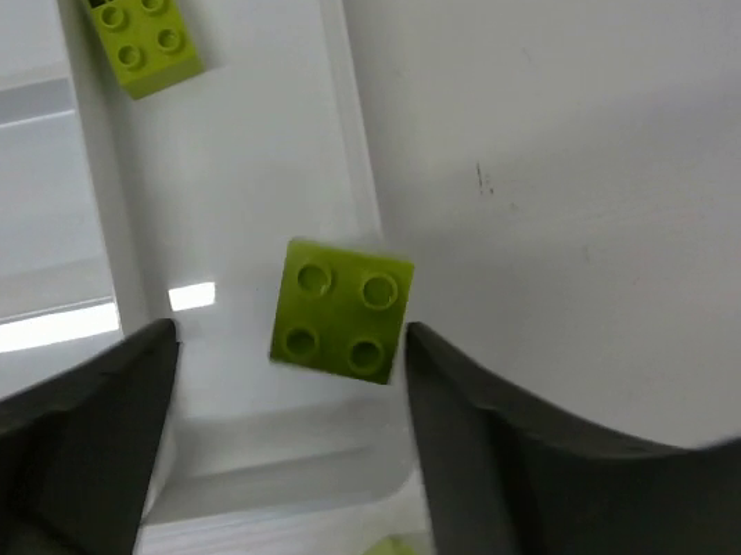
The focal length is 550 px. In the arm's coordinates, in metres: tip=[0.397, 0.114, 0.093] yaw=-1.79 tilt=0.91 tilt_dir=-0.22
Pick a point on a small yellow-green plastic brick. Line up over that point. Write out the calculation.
Small yellow-green plastic brick: pixel (342, 312)
Going straight down, the gripper lands at: (288, 334)
Error right in the image ≈ 0.014 m
Error up in the image ≈ 0.007 m
Image right, in the arm's axes = (cos(yaw), sin(yaw)) = (cos(-1.79), sin(-1.79)) = (-0.217, -0.976)
Image up, in the arm's axes = (-sin(yaw), cos(yaw)) = (0.976, -0.217)
Move = error right × image right + error up × image up = 0.014 × (-0.217, -0.976) + 0.007 × (0.976, -0.217) = (0.004, -0.015) m
Goal = tip + move = (0.397, 0.114) + (0.004, -0.015) = (0.401, 0.099) m
Length of the move = √(0.004² + (-0.015)²) = 0.016 m
Lined up before the move (within 0.02 m)? 0.016 < 0.02, so yes
